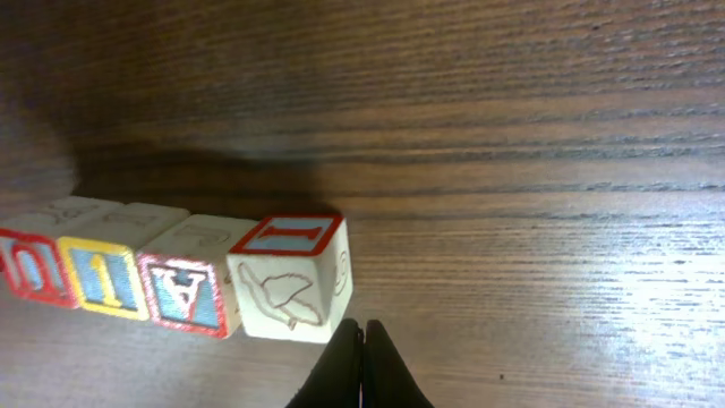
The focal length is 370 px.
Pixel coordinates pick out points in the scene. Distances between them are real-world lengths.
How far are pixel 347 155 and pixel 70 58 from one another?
0.107 metres

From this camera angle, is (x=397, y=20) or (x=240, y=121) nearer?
(x=397, y=20)

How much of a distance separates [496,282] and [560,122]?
55 millimetres

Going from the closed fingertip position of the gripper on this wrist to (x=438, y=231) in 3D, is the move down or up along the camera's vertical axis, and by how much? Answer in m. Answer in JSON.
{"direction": "up", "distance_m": 0.025}

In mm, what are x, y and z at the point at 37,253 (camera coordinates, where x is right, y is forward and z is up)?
(-111, 125, -17)

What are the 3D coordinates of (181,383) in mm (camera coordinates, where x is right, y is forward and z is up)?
(-90, 185, -92)

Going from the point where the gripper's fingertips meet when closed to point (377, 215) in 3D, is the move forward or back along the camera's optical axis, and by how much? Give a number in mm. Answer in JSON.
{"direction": "forward", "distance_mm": 31}

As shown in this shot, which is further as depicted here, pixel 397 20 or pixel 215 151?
pixel 215 151

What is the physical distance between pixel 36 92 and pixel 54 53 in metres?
0.020

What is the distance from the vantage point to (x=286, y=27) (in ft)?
0.362

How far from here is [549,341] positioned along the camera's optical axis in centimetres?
12.9

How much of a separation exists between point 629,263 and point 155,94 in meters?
0.166

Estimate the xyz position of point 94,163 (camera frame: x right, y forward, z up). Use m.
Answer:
(-0.106, 0.147, 0.016)

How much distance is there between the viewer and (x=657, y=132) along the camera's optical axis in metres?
0.098

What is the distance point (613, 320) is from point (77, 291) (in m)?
0.184

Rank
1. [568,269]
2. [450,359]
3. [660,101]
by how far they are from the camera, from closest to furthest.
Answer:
[660,101] < [568,269] < [450,359]

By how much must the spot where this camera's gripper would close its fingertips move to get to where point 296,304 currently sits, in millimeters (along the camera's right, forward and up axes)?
(-19, 15, 5)

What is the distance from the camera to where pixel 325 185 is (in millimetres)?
126

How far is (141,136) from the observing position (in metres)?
0.137

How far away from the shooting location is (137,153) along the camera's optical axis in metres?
0.140

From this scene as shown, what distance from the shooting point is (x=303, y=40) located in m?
0.111

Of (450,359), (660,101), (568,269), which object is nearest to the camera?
(660,101)

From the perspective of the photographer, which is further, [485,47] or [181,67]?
[181,67]

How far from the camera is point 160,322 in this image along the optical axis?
0.409ft

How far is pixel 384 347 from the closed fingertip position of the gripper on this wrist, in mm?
21

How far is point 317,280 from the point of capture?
105mm

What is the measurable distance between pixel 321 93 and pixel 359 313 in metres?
0.083
